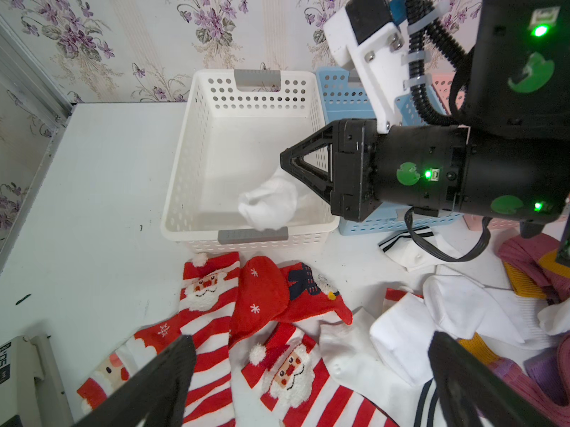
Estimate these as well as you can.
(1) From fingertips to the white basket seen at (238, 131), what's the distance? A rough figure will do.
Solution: 44 cm.
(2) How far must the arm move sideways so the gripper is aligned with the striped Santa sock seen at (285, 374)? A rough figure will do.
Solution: Left 3 cm.
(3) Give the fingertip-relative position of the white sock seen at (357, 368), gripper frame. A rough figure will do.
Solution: Right 5 cm, down 19 cm, forward 11 cm.
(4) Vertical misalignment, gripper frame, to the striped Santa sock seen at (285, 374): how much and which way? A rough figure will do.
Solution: Down 20 cm.
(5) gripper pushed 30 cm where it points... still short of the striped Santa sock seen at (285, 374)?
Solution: No.
